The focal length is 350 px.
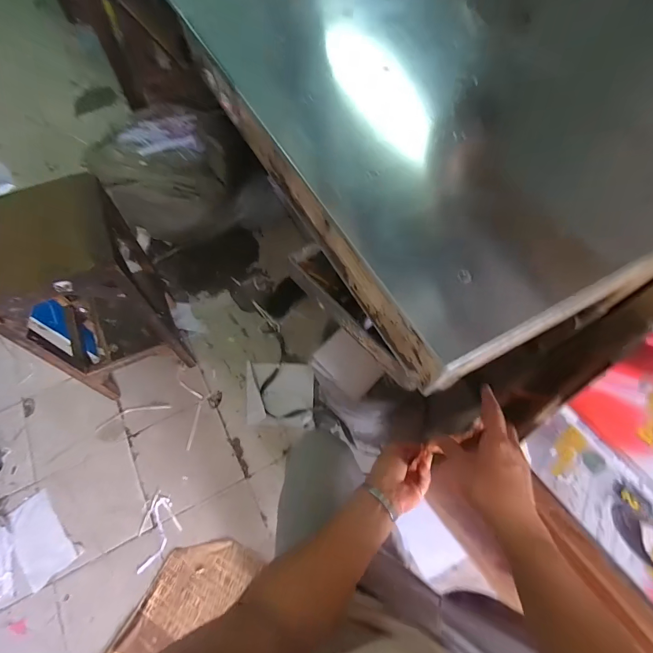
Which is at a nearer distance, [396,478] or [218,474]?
[396,478]

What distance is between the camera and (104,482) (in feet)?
3.280

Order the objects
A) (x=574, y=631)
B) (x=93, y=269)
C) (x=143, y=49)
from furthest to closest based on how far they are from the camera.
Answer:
(x=143, y=49)
(x=93, y=269)
(x=574, y=631)

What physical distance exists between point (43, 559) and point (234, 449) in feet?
1.881

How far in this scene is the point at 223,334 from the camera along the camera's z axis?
1247 millimetres

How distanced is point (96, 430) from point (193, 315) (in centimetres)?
48.9

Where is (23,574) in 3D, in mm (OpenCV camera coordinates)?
(-806, 662, 849)

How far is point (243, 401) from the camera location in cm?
113.1

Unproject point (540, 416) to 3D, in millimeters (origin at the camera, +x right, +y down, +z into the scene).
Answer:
(312, 135, 527)

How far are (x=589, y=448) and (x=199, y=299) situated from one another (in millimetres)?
1182

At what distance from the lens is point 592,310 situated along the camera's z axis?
0.726m

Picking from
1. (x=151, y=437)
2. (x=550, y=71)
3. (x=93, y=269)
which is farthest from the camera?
(x=151, y=437)

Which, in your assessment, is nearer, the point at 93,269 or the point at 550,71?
the point at 550,71

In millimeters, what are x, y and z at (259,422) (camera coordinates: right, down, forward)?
(-218, 311, 1094)

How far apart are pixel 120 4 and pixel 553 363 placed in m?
1.571

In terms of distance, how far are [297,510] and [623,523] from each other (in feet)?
1.419

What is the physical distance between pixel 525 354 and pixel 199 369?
38.23 inches

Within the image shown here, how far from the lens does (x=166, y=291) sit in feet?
4.100

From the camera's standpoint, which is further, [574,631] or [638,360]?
[638,360]

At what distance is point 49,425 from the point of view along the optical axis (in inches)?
42.23

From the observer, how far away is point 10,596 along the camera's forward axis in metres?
0.831

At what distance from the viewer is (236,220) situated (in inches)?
53.42

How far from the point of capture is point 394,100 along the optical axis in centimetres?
94.9
